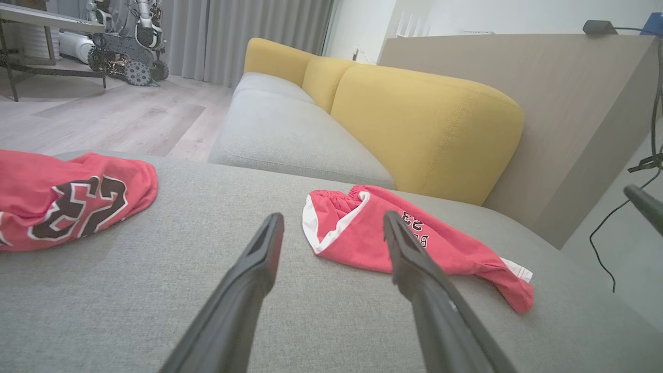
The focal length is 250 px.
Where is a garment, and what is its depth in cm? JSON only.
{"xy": [342, 218], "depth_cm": 36.1}
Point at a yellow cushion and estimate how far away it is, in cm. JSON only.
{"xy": [325, 69], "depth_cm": 192.8}
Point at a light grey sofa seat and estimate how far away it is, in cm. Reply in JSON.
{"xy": [282, 136], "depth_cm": 77.2}
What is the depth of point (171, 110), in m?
1.84
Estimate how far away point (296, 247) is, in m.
0.32
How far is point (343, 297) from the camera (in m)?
0.27
